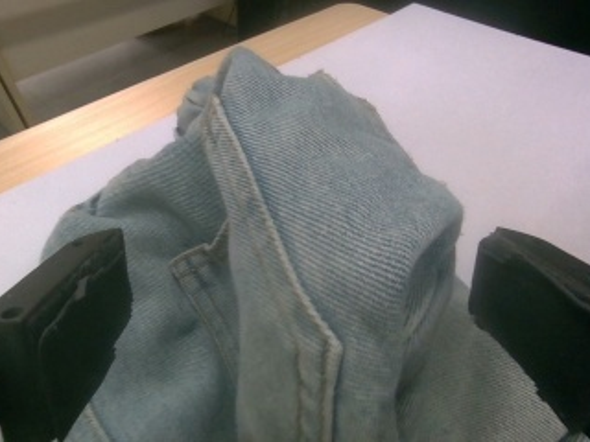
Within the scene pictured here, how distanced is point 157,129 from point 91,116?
0.307 ft

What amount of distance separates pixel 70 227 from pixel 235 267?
0.10m

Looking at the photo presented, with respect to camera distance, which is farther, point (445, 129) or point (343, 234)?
point (445, 129)

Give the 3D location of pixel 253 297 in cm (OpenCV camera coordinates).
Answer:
(-1.0, 1.7, 9.0)

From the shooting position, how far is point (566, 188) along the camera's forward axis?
28.2cm

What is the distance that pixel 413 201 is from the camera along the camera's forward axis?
0.274 feet

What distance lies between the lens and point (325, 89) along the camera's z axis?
120 mm

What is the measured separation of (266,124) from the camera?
10.5 cm

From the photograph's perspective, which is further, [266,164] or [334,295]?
[266,164]

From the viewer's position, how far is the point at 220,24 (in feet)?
6.37

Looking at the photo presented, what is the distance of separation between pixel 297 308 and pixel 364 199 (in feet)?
0.09

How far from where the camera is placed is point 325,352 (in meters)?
0.07

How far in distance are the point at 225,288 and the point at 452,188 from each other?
0.19 metres

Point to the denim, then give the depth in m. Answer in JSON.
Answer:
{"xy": [303, 242], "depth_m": 0.080}

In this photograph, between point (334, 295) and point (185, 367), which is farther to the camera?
point (185, 367)

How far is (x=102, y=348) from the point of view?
3.05 inches

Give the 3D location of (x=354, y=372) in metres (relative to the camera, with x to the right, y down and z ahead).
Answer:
(0.011, 0.027, 0.073)

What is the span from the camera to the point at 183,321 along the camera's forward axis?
0.15m
